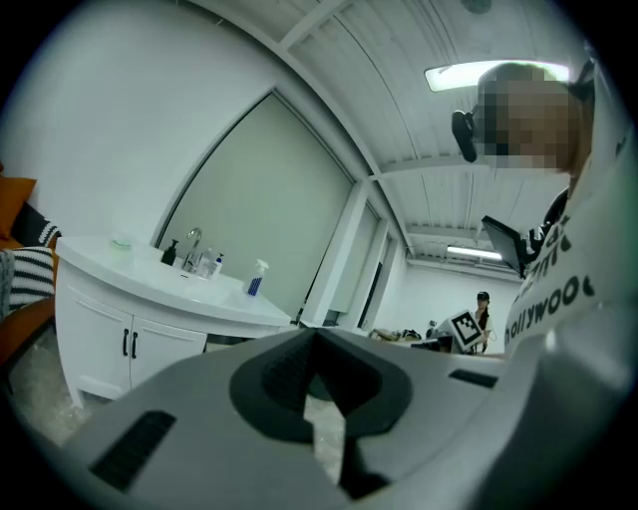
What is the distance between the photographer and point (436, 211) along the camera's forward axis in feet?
7.58

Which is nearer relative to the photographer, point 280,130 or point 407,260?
point 280,130

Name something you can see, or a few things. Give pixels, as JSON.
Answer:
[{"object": "cabinet doors", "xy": [131, 344]}]

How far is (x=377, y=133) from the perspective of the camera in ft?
5.00

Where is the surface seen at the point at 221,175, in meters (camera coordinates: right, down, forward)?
(-0.727, -0.607, 0.966)

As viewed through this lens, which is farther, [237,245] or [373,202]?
[373,202]

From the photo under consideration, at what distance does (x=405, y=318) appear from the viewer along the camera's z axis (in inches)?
140.50

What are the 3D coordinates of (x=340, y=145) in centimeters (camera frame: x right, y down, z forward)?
(28.9, -132.7, 158.6)

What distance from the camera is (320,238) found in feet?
5.88

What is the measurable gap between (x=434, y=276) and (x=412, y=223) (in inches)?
71.53

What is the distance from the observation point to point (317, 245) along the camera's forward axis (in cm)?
178.0

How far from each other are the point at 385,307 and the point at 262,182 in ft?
11.06

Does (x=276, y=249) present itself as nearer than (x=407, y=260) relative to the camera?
Yes

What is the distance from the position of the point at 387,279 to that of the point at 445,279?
6.640 ft

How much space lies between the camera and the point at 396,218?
292.6cm

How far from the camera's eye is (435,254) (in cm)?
358.3

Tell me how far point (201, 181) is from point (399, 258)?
152.27 inches

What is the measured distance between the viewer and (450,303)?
3.07 m
